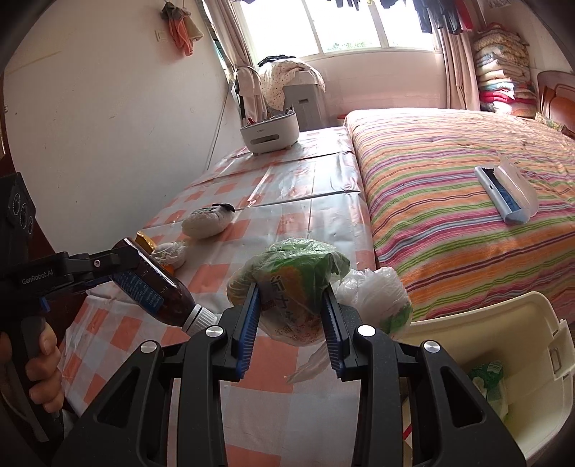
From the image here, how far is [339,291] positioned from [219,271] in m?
0.22

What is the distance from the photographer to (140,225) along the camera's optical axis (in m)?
0.72

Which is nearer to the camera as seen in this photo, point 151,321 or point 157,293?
point 157,293

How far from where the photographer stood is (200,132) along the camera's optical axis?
1084mm

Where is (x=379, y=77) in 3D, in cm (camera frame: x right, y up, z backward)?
(103.8, 178.5, -189.9)

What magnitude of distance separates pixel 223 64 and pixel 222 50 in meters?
0.13

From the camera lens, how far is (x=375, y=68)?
1.85 metres

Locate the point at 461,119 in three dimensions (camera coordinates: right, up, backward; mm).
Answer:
(811, 536, -689)

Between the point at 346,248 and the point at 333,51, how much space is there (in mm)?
2642

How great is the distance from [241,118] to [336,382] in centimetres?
177.0

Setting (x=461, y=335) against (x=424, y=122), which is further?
(x=424, y=122)

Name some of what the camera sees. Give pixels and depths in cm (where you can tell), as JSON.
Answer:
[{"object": "green-printed wrapper", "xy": [488, 377]}, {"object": "scrunched clear plastic bag", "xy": [377, 294]}, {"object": "counter", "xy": [288, 200], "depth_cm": 41.9}, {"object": "striped bed", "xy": [449, 200], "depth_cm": 27.3}, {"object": "lint brush", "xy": [506, 190]}]

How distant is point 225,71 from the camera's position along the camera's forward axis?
4.267 ft

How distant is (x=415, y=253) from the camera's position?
242mm

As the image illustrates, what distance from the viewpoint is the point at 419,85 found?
1811mm

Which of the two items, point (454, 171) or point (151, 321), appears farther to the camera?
point (454, 171)

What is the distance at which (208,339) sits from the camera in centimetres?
7.2

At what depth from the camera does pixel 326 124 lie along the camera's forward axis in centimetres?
203.9
